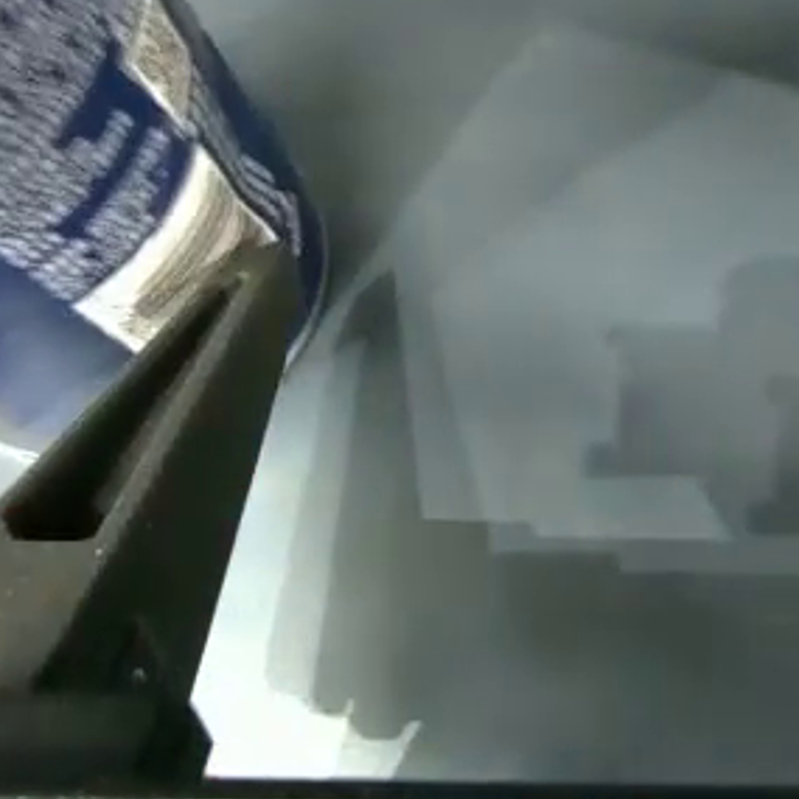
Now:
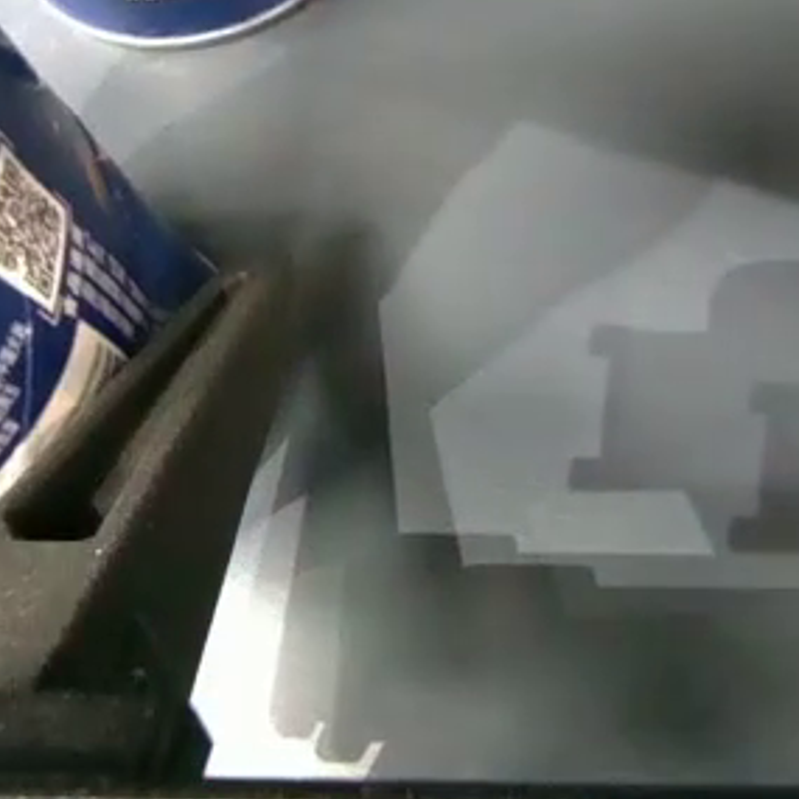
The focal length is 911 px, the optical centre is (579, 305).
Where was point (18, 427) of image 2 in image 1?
[153, 221]
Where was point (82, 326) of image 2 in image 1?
[200, 150]
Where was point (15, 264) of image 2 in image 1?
[158, 81]
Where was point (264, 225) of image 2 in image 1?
[320, 115]
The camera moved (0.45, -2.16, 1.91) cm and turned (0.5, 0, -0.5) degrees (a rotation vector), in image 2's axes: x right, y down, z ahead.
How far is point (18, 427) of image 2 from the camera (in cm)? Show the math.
In image 1: (153, 221)
Lens distortion: too large to triangulate
Estimated depth ≈ 8.6 cm
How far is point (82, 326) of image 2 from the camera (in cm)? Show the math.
In image 1: (200, 150)
Lens distortion: small
Without the rotation = (200, 150) rotated by (-0.5, 0, 0.5) degrees = (202, 155)
Parallax in y = 155 − 326 = -171 px
Pixels from centre = 155 − 305 = -150 px
Depth = (focal length × move down − pixels from centre × move ahead) / parallax = (911 × (-2.16) − (-150) × 1.91) / (-171) = (-1967.76 − (-286.5)) / (-171) = -1681.26 / (-171) = 9.8 cm
